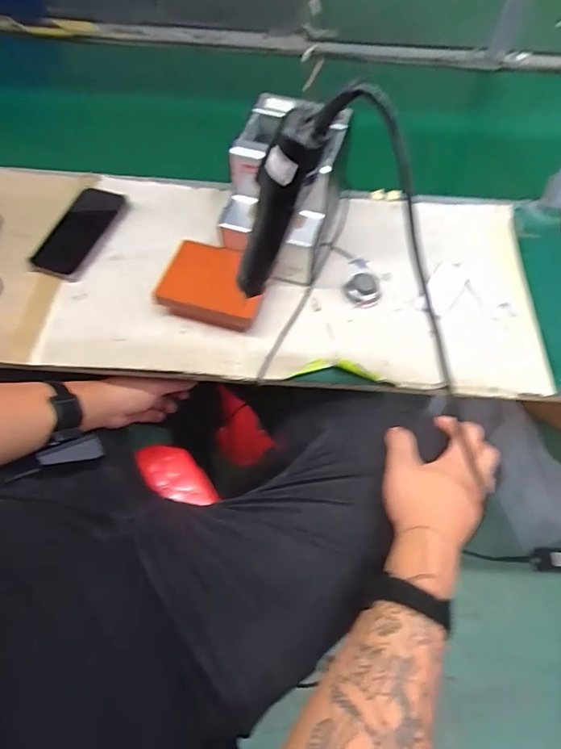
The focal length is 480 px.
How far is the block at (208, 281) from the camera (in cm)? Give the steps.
Opposite edges: (163, 274), (262, 300)
Physical size ≈ 13.5 cm
Size in the image = √((262 - 163)² + (300 - 274)²) = 102 px
Depth = focal length × physical size / size in the image = 480 × 13.5 / 102 = 63.5 cm
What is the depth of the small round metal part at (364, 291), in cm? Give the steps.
Opposite edges: (343, 289), (380, 289)
Physical size ≈ 5.1 cm
Size in the image = 380 - 343 = 37 px
Depth = focal length × physical size / size in the image = 480 × 5.1 / 37 = 66.2 cm
